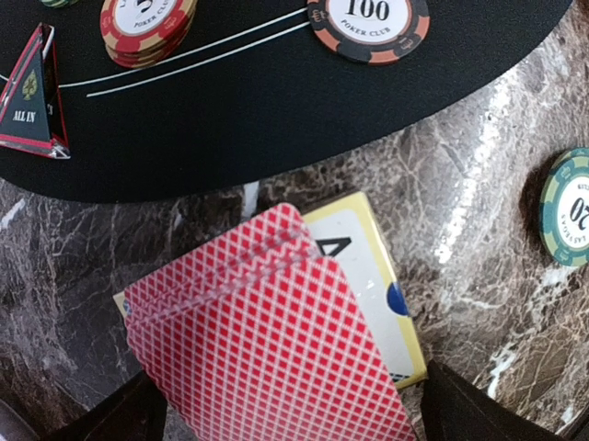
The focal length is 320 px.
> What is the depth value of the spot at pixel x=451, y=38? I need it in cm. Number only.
8.3
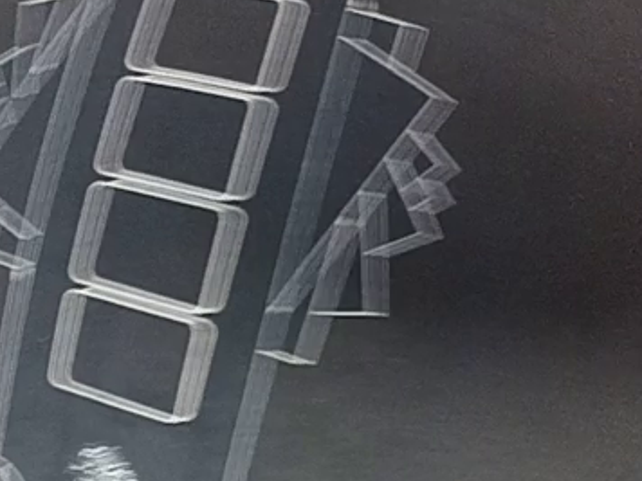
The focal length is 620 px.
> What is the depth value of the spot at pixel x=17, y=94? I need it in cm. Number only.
19.4
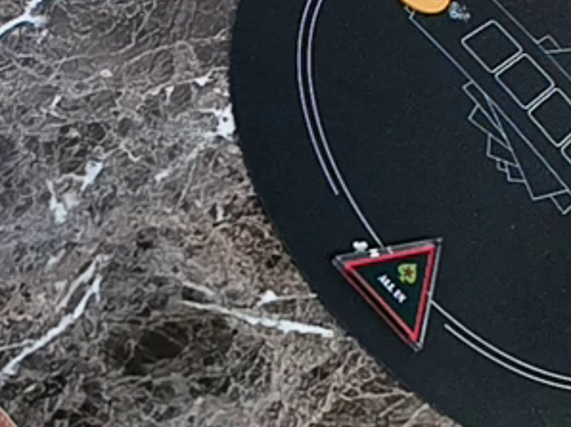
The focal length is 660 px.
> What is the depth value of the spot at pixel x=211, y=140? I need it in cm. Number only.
39.4
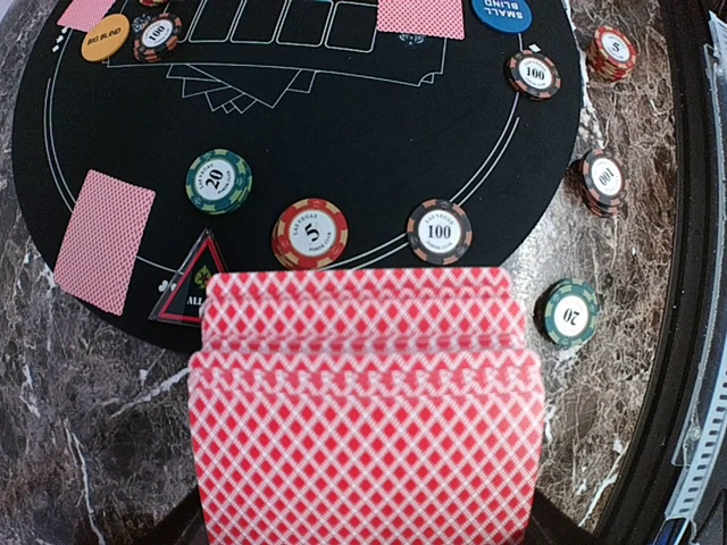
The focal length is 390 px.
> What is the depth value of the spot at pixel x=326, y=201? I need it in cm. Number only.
22.0
